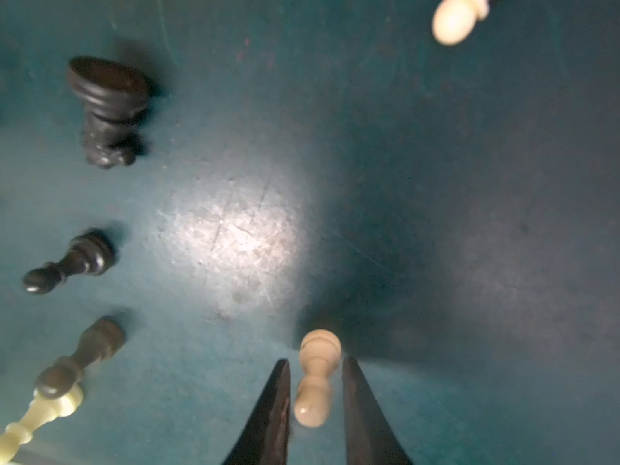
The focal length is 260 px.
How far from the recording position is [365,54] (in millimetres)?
71

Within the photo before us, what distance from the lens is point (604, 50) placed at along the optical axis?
64mm

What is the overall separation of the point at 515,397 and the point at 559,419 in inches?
0.76

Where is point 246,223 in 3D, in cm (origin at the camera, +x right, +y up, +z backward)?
(-2.3, 0.3, -9.2)

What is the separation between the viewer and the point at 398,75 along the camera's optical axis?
0.234 feet

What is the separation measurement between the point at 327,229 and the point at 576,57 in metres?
0.076

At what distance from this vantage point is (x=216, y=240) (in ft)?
0.315

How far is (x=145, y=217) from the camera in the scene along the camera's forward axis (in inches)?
3.82

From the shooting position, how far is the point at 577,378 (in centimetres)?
9.6

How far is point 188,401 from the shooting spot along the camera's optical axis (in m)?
0.129

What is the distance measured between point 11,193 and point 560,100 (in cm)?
18.8

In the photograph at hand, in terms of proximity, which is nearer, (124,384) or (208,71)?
(208,71)

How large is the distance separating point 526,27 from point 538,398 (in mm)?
118

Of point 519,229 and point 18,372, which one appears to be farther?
point 18,372

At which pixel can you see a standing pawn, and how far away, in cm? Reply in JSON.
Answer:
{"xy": [318, 374], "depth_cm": 8.7}

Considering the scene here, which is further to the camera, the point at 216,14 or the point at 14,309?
the point at 14,309

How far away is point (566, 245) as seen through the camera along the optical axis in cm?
8.1

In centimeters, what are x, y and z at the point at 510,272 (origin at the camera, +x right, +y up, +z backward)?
(6.5, -1.2, -8.6)
